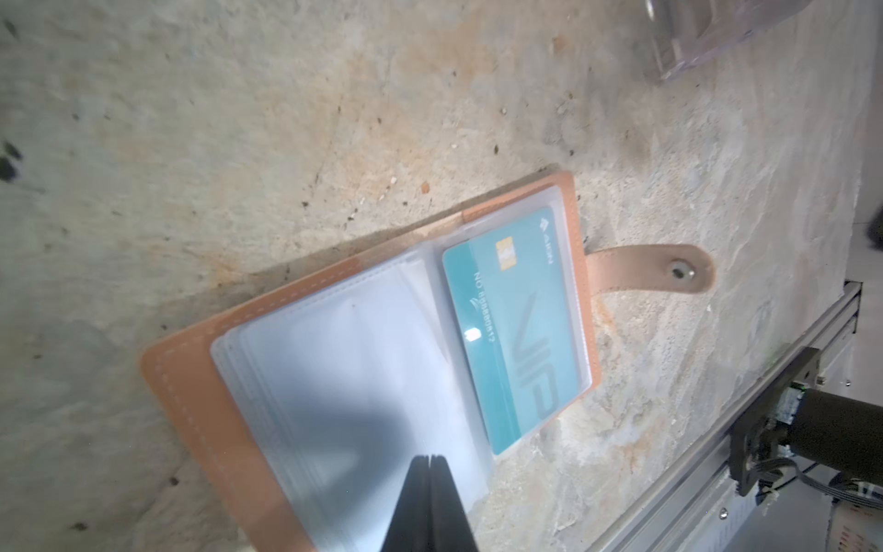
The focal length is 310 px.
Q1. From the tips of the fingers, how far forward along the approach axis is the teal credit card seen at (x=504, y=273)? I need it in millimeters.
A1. 52 mm.

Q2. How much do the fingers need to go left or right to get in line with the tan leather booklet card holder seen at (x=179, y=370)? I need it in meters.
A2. Left by 0.064 m.

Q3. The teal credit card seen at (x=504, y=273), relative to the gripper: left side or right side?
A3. Right.

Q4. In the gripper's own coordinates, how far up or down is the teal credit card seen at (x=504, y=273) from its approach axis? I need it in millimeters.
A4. Up by 39 mm.

